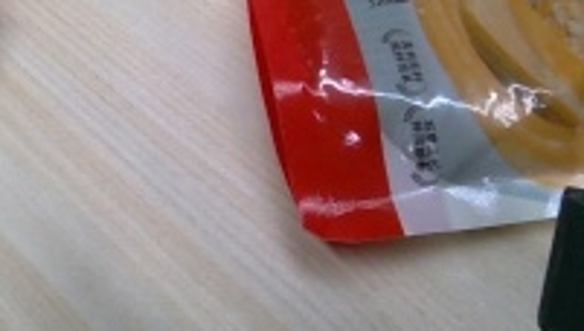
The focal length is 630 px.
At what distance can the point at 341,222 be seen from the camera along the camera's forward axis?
12.8 cm

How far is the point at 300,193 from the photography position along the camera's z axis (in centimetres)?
13.0

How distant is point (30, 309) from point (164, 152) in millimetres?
45

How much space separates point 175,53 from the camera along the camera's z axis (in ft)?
0.517

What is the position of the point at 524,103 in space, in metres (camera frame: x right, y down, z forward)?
(0.047, -0.013, 0.140)

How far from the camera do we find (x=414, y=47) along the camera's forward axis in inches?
5.57

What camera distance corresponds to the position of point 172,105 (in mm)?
150

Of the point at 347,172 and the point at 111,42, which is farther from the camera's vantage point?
the point at 111,42

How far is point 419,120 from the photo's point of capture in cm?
13.6

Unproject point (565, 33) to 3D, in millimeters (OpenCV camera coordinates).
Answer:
(58, -29, 147)

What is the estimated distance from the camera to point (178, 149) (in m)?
0.144

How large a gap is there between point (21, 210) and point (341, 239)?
69 mm

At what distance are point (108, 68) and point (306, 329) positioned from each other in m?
0.080

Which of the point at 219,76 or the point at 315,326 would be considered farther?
the point at 219,76

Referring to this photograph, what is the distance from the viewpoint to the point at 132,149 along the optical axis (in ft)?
0.469

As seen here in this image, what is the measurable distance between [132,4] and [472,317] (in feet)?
0.367
